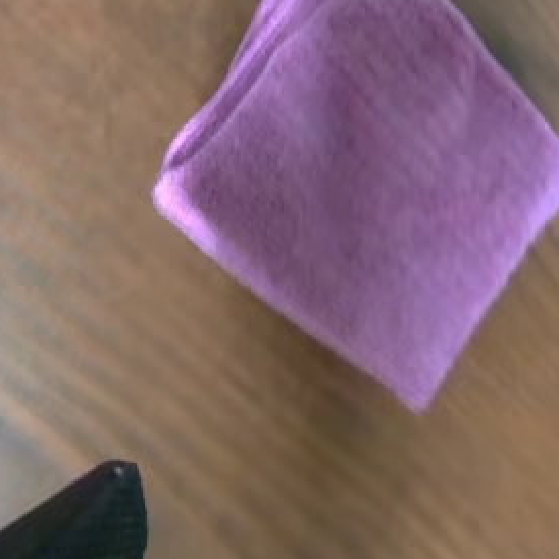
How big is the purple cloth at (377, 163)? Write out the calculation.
True span ≈ 14.0 cm
Edges: (234, 57), (515, 265)
Span in pixels = √((515 - 234)² + (265 - 57)²) = 350 px
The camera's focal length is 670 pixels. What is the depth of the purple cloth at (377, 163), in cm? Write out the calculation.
Depth = focal length × true span / span in pixels = 670 × 14.0 / 350 = 26.8 cm
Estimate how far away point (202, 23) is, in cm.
25.5
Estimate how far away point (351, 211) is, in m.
0.24
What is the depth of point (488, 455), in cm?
32.2
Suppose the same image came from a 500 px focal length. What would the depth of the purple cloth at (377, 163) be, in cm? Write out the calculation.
Depth = focal length × true span / span in pixels = 500 × 14.0 / 350 = 20.0 cm
